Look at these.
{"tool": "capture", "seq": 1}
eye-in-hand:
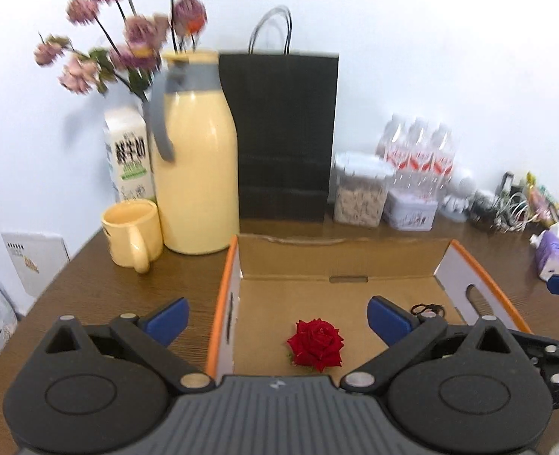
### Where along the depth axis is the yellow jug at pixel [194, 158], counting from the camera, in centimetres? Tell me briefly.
37.5 centimetres from the camera.

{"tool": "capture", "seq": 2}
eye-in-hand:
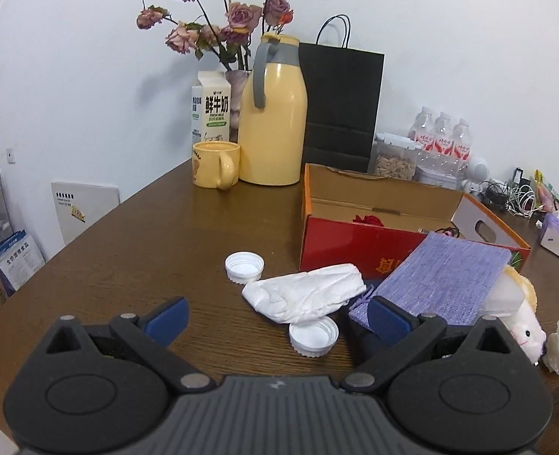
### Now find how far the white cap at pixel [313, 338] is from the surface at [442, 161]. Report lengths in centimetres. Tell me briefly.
It comes to 68.6 centimetres.

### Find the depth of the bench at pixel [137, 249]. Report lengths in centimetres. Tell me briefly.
I'd say 32.2 centimetres.

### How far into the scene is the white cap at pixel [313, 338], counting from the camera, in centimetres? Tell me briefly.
That's 21.0 centimetres.

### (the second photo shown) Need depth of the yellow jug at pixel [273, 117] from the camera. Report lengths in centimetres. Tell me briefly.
Approximately 50.6 centimetres.

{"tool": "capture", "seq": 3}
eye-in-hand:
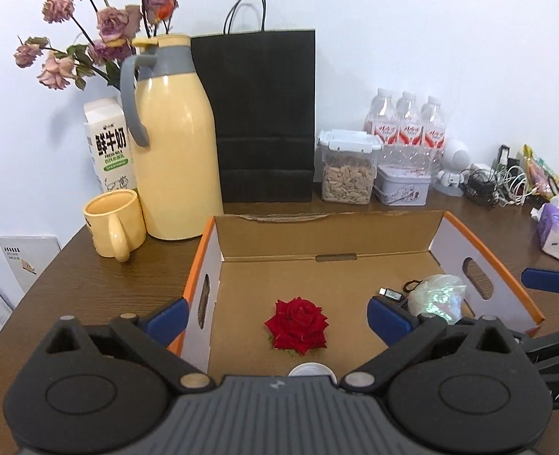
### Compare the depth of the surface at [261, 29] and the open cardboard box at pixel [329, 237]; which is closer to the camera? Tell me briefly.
Looks like the open cardboard box at pixel [329, 237].

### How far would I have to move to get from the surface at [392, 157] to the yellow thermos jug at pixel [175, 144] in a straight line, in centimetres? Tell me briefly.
Just about 43.8 centimetres.

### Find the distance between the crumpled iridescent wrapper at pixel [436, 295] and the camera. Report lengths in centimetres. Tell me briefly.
Around 22.4 centimetres.

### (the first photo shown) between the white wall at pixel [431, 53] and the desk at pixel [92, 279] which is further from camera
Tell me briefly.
The more distant is the white wall.

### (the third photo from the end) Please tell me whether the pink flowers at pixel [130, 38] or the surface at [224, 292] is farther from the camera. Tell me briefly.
It's the pink flowers at pixel [130, 38].

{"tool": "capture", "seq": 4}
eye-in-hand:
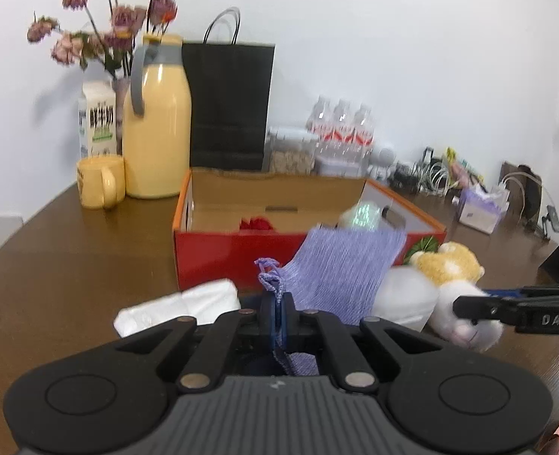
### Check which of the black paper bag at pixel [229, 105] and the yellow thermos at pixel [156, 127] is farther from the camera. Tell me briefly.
The black paper bag is further.

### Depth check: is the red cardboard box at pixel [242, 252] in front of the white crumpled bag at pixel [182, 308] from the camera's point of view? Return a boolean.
false

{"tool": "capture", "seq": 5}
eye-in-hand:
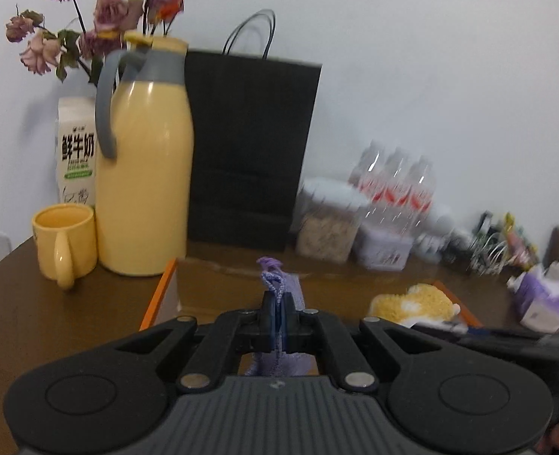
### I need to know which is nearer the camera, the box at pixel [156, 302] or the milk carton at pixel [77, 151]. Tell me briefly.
The box is closer.

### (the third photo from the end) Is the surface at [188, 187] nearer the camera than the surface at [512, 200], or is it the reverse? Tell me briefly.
The surface at [188, 187] is closer to the camera.

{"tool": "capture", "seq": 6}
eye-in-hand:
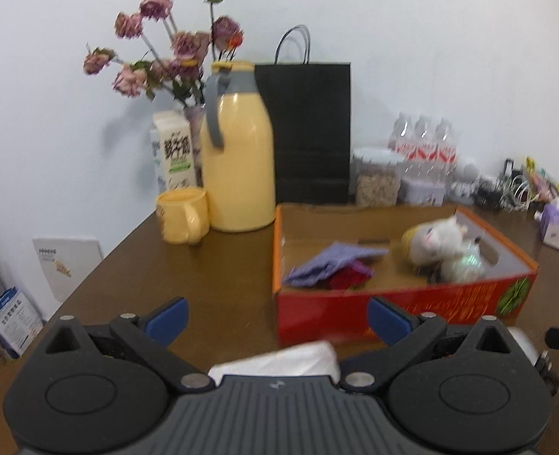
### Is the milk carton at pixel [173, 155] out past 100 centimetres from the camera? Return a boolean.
false

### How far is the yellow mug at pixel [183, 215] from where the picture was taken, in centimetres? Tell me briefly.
I'd estimate 45.0 centimetres.

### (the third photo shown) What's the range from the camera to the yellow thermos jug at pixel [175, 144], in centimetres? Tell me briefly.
35.8 centimetres.

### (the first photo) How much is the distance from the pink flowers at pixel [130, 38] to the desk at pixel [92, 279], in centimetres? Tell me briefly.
Just about 37.8 centimetres.

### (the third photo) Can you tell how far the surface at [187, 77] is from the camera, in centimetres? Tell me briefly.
Around 34.4 centimetres.

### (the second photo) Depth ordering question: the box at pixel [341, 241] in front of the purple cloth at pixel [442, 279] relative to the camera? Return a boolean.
false

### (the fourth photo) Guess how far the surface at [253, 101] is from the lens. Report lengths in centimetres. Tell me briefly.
Looks like 58.4 centimetres.

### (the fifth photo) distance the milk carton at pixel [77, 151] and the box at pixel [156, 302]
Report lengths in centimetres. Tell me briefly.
32.0 centimetres or so.

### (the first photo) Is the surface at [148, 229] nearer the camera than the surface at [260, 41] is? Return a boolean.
true

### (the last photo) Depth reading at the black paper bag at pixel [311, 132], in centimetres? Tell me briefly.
It's 58.2 centimetres away.

